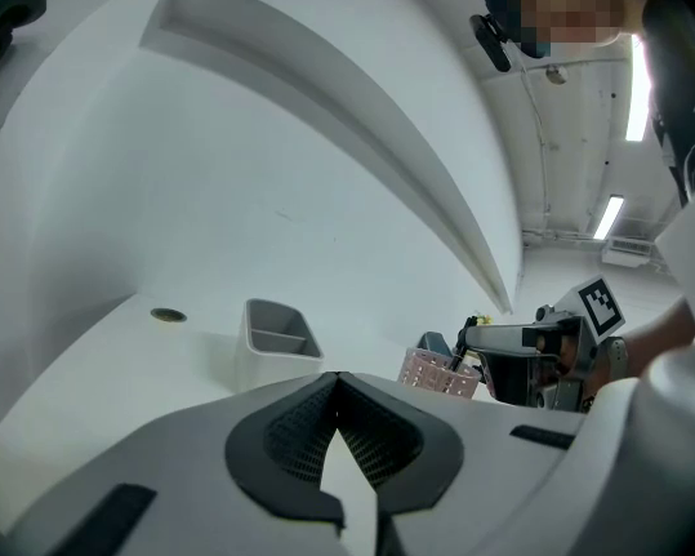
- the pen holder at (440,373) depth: 17.2 centimeters.
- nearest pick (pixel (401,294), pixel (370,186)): Pixel (370,186).
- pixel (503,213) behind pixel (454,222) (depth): 46.3 centimeters.
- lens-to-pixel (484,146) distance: 112.8 centimeters.
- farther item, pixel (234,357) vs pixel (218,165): Pixel (218,165).
